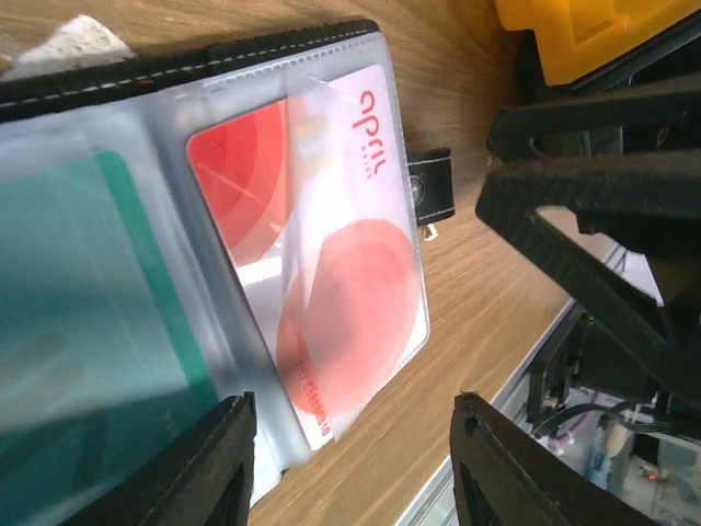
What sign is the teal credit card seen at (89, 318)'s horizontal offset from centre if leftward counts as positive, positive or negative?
positive
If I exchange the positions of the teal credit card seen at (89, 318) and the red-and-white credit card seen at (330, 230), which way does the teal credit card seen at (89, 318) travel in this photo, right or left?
right
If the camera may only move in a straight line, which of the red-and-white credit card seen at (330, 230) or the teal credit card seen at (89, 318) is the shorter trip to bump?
the teal credit card
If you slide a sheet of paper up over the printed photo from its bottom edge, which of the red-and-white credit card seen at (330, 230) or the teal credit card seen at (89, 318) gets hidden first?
the teal credit card
